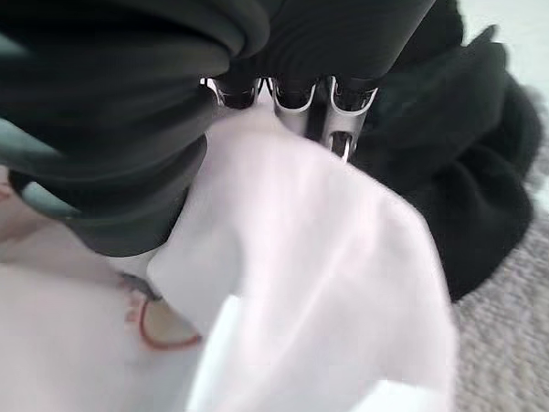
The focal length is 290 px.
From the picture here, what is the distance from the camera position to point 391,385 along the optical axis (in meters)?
0.08

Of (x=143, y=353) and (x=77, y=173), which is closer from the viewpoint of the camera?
(x=77, y=173)

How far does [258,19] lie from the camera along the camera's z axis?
0.184 ft

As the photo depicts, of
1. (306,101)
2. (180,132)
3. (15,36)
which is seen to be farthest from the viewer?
(306,101)

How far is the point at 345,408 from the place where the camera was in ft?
0.25

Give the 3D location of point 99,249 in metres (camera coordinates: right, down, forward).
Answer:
(-0.045, 0.011, 0.072)

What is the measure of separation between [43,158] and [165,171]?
0.02 m

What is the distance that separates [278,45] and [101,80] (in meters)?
0.05

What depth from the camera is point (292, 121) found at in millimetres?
106

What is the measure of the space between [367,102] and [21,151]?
0.10 m

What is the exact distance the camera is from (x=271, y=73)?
0.09 meters

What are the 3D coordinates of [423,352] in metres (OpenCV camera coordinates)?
(0.042, 0.041, 0.083)

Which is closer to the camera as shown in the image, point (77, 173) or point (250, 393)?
point (77, 173)

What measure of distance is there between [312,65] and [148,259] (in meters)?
0.07

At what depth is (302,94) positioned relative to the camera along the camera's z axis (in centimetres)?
9.6

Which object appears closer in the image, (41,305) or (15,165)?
(15,165)

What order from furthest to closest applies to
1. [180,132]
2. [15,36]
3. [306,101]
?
[306,101] → [180,132] → [15,36]

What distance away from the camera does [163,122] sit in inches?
2.24

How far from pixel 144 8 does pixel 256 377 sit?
8.2 cm

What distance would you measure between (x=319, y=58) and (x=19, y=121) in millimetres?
69

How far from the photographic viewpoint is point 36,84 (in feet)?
0.14

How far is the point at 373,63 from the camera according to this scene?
0.271 ft

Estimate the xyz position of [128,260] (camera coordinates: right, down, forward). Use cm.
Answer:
(-4.0, 1.5, 7.6)
